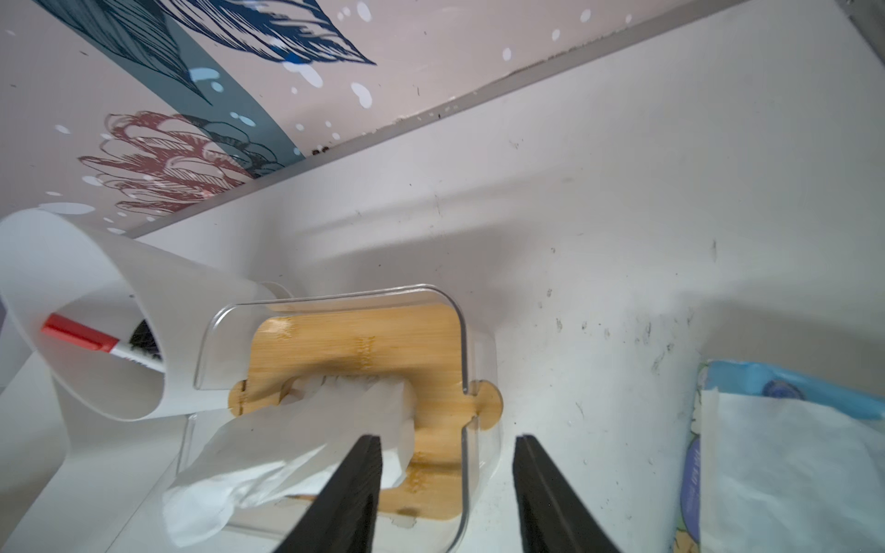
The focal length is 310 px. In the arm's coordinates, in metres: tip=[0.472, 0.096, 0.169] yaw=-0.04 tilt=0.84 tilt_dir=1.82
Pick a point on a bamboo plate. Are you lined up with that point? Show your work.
Bamboo plate: at (363, 345)
Spot straight below the gripper: (491, 423)
Offset right in the picture ≈ -0.081 m
Offset up in the picture ≈ 0.040 m
Picture right, in the arm's axes = (cos(yaw), sin(yaw)) = (cos(-0.04), sin(-0.04)) = (0.999, -0.040)
Picture up, in the arm's axes = (-sin(yaw), cos(yaw)) = (0.040, 0.999)
Move = offset right × picture right + offset up × picture up = -0.081 × (0.999, -0.040) + 0.040 × (0.040, 0.999) = (-0.079, 0.043) m
New position = tip + move = (0.472, 0.096) + (-0.079, 0.043) = (0.393, 0.139) m
Distance to move = √((-0.079)² + 0.043²) = 0.090 m
Lined up (within 0.02 m)? 0.090 ≥ 0.02, so no
